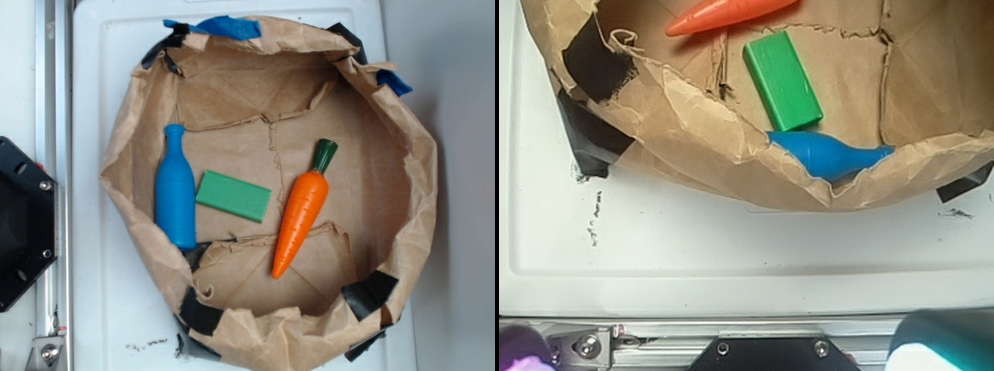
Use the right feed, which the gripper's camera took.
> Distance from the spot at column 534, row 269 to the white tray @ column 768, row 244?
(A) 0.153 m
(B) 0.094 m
A
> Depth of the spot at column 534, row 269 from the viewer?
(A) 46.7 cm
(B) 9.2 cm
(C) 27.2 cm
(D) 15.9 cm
C
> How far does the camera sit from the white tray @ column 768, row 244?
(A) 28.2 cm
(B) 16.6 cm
A
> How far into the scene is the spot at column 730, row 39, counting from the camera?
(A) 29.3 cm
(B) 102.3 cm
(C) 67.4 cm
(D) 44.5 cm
A
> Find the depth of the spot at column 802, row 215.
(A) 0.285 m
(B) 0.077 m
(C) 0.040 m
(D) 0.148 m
A
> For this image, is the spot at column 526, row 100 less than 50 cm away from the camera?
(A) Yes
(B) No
A
